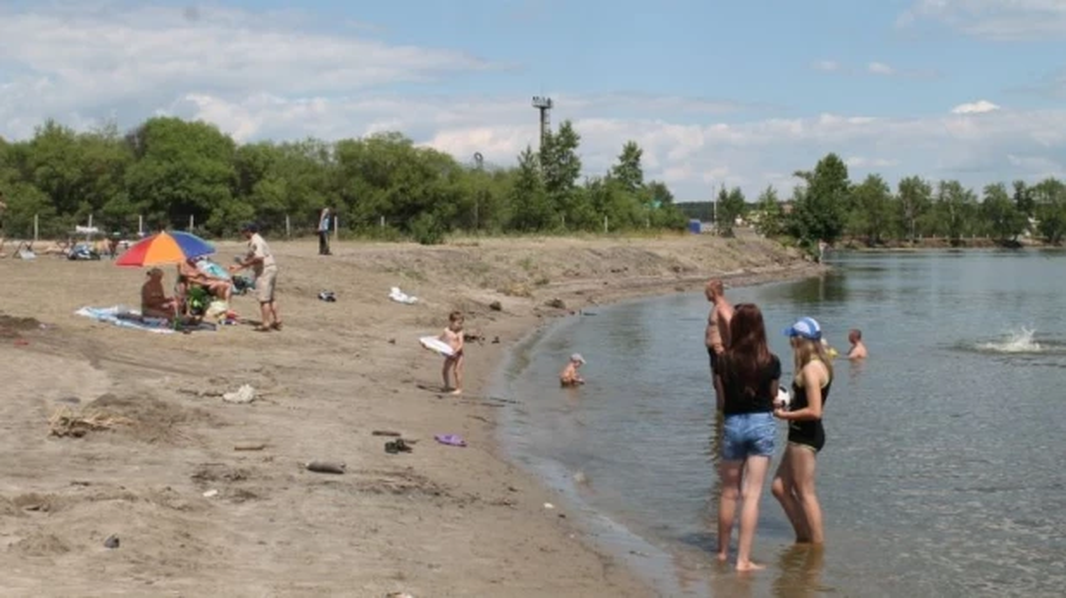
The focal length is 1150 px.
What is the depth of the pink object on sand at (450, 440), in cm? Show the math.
Edge pixels: (433, 438), (466, 442)
Real span ≈ 36.1 cm
Span in pixels = √((466 - 433)² + (442 - 438)²) = 33 px
Depth = focal length · real span / span in pixels = 1150 · 36.1 / 33 = 1258.0 cm
